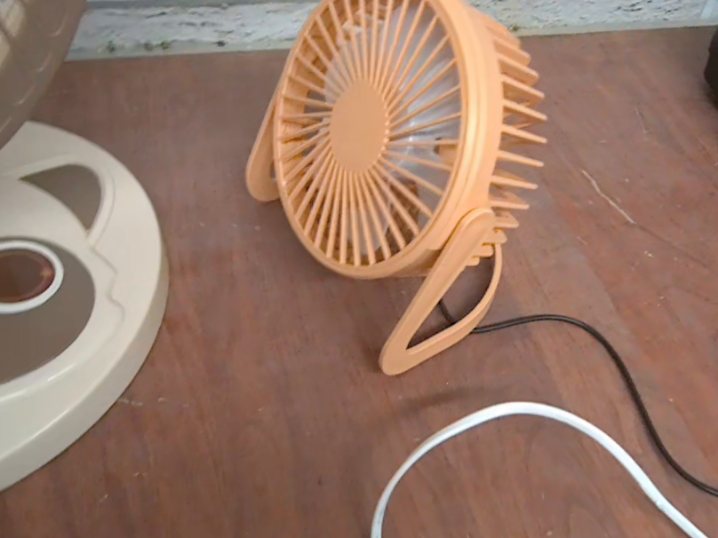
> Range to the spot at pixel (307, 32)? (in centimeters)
The depth is 29.6 centimeters.
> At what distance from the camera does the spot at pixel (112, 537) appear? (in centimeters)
That's 24.5 centimeters.
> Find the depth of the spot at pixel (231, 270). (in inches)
The camera is 12.8 inches from the spot at pixel (231, 270).
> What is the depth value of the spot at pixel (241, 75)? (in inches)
Maybe 17.0 inches.
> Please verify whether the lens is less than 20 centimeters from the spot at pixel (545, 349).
no
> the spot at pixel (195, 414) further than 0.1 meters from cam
yes
